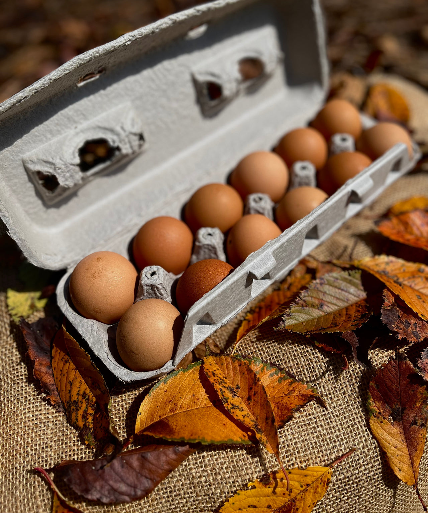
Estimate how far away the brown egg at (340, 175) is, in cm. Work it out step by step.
Edges: (318, 186), (361, 152)
Physical size ≈ 4.3 cm
Size in the image = √((361 - 318)² + (186 - 152)²) = 55 px
Focal length ≈ 780 px
Distance = focal length · physical size / size in the image = 780 · 4.3 / 55 = 61.0 cm
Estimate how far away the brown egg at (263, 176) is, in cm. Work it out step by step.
Edges: (229, 177), (289, 177)
Physical size ≈ 4.7 cm
Size in the image = 289 - 229 = 60 px
Distance = focal length · physical size / size in the image = 780 · 4.7 / 60 = 61.1 cm
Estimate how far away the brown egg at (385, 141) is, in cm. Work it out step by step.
Edges: (356, 145), (411, 139)
Physical size ≈ 4.5 cm
Size in the image = √((411 - 356)² + (145 - 139)²) = 55 px
Distance = focal length · physical size / size in the image = 780 · 4.5 / 55 = 63.8 cm
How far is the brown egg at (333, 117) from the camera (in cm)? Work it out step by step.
Edges: (310, 124), (361, 124)
Physical size ≈ 4.3 cm
Size in the image = 361 - 310 = 51 px
Distance = focal length · physical size / size in the image = 780 · 4.3 / 51 = 65.8 cm
